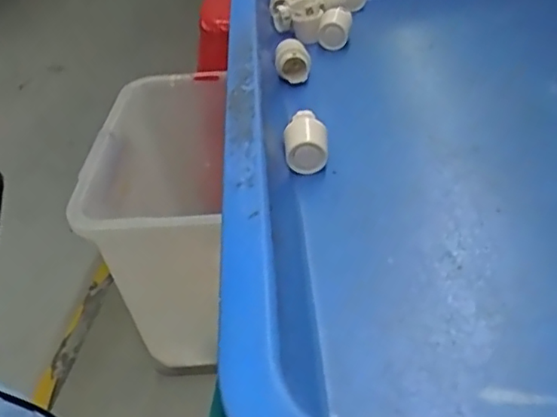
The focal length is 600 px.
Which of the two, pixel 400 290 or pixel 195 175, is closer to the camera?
pixel 400 290

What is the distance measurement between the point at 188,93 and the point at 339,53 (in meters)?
0.90

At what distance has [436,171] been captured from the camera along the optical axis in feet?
2.66

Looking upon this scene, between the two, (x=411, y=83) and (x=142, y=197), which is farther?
(x=142, y=197)

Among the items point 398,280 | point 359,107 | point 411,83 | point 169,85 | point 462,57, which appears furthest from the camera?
point 169,85

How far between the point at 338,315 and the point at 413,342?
2.8 cm

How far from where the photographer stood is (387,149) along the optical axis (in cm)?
83.0

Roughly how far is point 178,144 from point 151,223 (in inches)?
17.57

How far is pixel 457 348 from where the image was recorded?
19.7 cm

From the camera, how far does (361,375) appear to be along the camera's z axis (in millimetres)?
194

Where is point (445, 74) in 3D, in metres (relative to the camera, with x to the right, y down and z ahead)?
(0.173, -0.139, 0.616)

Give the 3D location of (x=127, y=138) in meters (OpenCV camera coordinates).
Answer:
(-0.321, -0.148, 1.279)

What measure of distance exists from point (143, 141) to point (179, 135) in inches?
3.01

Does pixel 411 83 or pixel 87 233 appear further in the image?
pixel 87 233

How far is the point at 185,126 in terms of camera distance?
4.187 feet

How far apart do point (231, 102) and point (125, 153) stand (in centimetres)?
104.8

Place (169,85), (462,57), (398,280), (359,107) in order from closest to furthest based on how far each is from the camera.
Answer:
(398,280) → (462,57) → (359,107) → (169,85)

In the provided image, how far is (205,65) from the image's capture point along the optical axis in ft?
4.21

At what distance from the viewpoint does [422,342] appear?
20.1 cm

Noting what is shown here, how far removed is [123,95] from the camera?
48.38 inches

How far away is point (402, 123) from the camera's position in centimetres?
77.0

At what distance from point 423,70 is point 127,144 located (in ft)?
2.59

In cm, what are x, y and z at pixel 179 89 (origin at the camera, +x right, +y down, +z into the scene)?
(-20.8, -25.0, 126.7)
